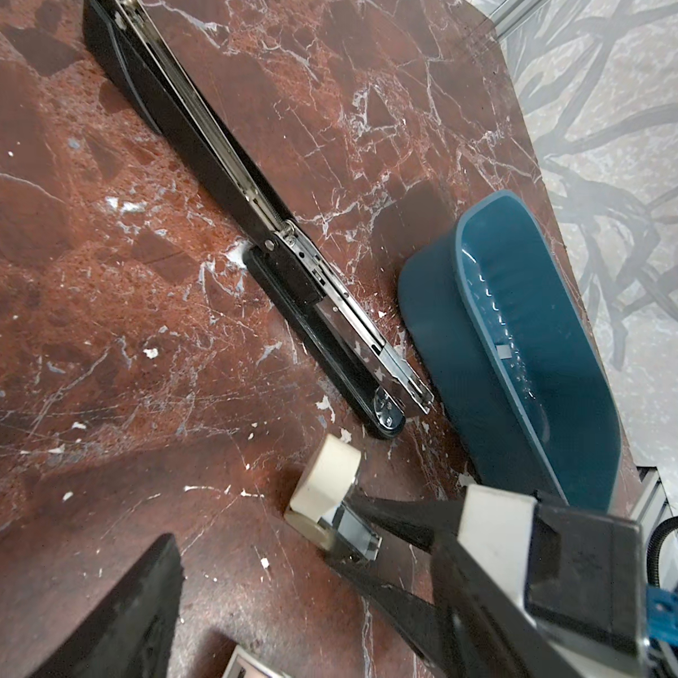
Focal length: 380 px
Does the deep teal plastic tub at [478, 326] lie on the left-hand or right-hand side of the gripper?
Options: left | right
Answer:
right
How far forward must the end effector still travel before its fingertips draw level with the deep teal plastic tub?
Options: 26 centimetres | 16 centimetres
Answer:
16 centimetres
